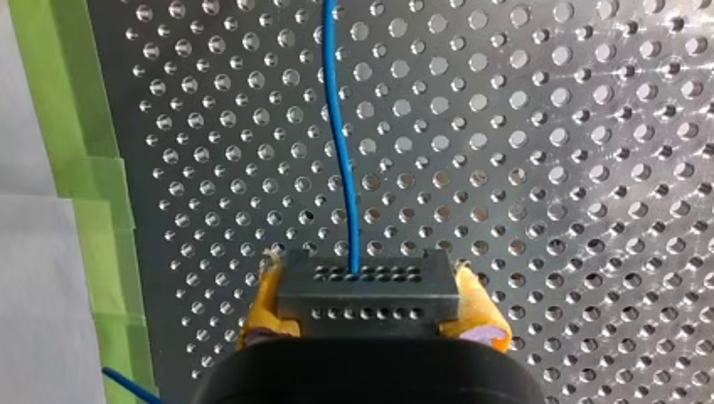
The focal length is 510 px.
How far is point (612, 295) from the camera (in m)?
0.285
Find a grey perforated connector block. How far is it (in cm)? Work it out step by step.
Pixel: (393, 300)
Edges: (278, 295), (456, 292)
Size in pixels = √((456 - 278)² + (295 - 292)²) = 178 px
Actual size ≈ 4.0 cm
Distance from the camera = focal length · actual size / size in pixels = 510 · 4.0 / 178 = 11.5 cm
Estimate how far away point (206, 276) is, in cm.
32.4
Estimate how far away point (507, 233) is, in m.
0.282
